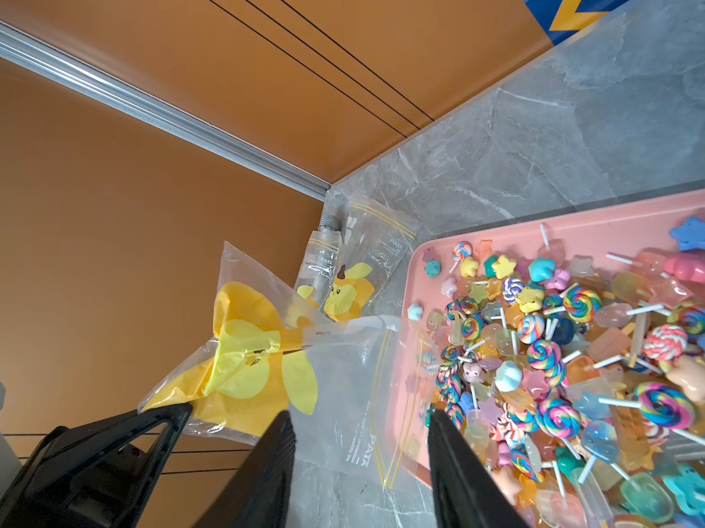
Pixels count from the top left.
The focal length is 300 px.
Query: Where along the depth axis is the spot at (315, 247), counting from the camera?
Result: around 55.8 centimeters
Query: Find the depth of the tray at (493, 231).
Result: around 33.4 centimeters
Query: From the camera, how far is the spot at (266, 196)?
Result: around 78.2 centimeters
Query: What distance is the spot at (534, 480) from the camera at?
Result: around 24.1 centimeters
